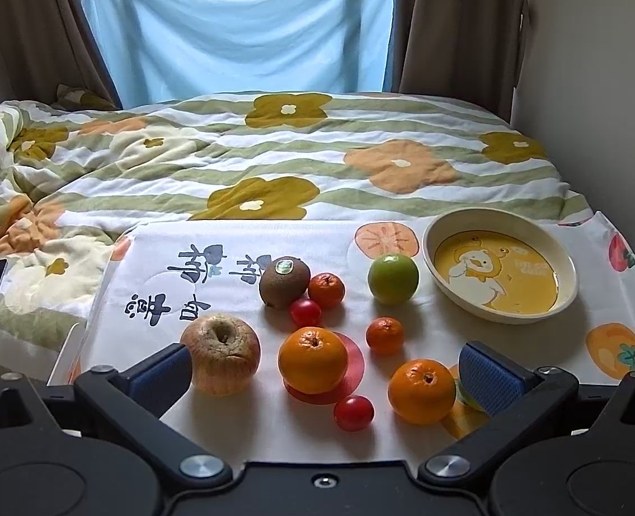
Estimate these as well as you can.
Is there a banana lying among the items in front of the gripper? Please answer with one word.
No

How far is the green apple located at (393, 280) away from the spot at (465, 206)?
Close to 58.6 centimeters.

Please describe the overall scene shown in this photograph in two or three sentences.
Several pieces of fruit and a shallow round dish are arranged on a white printed surface, with the dark jaws of a gripper visible in the foreground. Behind them is a bed with striped, floral bedding. A light blue curtain hangs at the back, framed by darker curtains on either side.

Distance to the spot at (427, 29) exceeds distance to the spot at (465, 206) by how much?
Roughly 45.1 centimeters farther from the camera.

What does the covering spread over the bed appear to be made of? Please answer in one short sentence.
The covering appears to be made of soft woven fabric.

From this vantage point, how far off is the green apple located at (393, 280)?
Somewhere near 42.1 centimeters.

